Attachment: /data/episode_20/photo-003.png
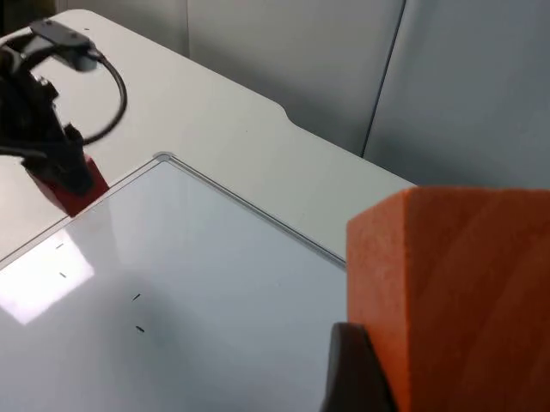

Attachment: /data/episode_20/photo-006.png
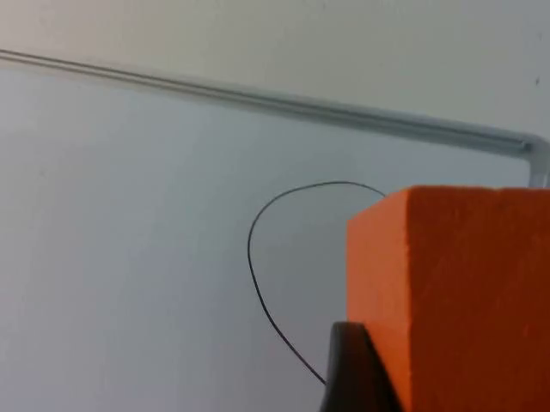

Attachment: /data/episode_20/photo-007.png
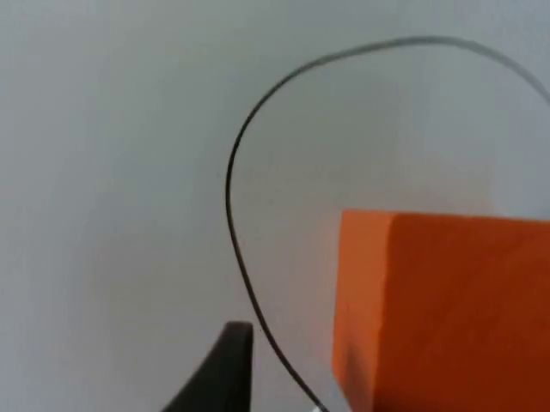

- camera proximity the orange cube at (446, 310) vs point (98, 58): the orange cube at (446, 310)
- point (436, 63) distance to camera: 17.2 cm
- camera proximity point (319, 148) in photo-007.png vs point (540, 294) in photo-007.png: point (540, 294) in photo-007.png
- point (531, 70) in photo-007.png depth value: 17.3 cm
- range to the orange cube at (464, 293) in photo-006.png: 8.6 cm
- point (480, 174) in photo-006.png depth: 34.3 cm
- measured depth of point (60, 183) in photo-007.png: 17.1 cm
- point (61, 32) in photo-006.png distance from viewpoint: 39.7 cm
